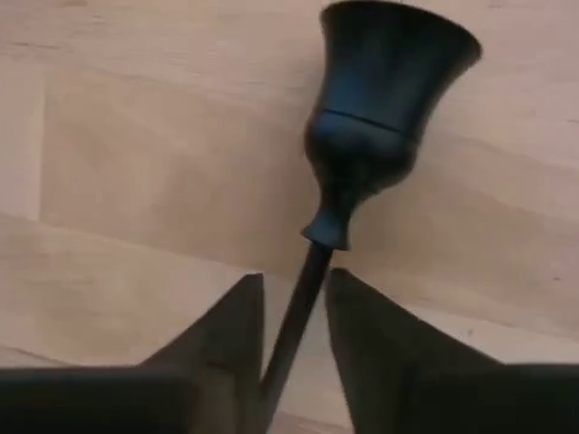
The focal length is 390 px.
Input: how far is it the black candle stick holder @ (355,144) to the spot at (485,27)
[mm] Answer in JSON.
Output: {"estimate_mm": 48}
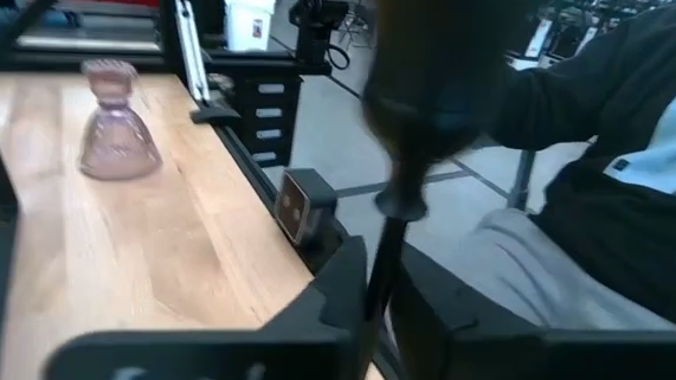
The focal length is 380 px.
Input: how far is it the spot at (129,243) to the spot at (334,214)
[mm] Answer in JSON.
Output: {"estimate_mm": 150}
